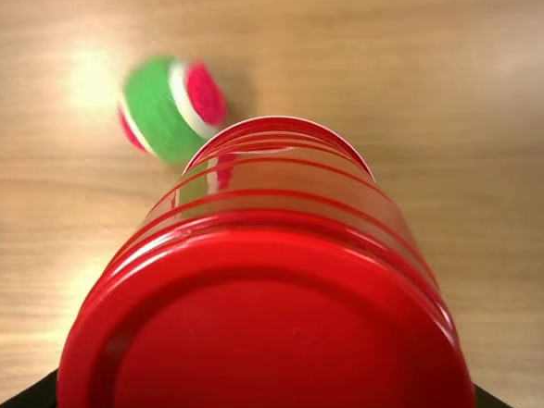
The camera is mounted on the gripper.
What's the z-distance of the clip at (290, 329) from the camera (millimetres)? Not in the image
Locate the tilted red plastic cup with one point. (272, 333)
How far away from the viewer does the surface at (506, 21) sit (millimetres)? 269
